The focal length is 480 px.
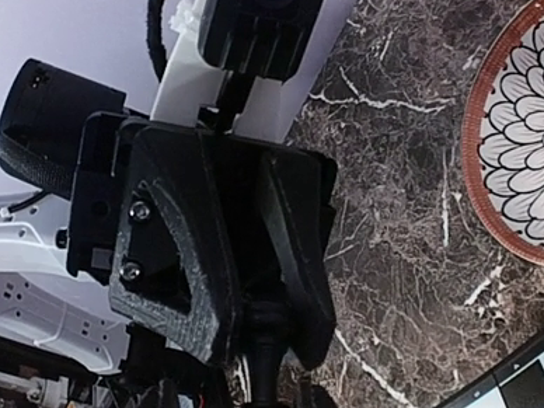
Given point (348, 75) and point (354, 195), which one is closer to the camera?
point (354, 195)

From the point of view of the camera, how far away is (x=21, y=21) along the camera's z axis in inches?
21.71

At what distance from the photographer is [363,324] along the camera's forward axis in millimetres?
422

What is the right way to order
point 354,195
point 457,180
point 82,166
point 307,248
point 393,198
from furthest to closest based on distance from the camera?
1. point 354,195
2. point 393,198
3. point 457,180
4. point 82,166
5. point 307,248

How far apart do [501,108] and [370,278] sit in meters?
0.191

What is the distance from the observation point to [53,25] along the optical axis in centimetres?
56.9

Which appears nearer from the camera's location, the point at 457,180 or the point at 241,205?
the point at 241,205

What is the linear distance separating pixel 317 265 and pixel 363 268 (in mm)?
336

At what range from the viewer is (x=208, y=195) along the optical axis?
13.0 centimetres

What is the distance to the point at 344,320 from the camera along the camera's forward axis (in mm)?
446

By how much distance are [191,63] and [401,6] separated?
0.437 m

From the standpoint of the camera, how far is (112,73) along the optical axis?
2.025 feet

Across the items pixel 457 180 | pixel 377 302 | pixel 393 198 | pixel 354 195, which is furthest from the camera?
pixel 354 195

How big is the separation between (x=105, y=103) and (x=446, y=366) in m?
0.289

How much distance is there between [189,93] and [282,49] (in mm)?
46

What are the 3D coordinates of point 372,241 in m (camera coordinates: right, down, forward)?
(0.095, 0.036, 0.451)

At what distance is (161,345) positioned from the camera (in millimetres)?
599

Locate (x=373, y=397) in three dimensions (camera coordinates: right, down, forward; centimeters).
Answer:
(8.7, 16.3, 37.8)

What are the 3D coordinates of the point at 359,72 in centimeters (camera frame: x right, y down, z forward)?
(10.9, -16.0, 57.0)

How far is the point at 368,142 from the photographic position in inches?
20.09

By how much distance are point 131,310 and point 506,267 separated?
26.6 centimetres

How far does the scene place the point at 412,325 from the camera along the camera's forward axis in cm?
37.1
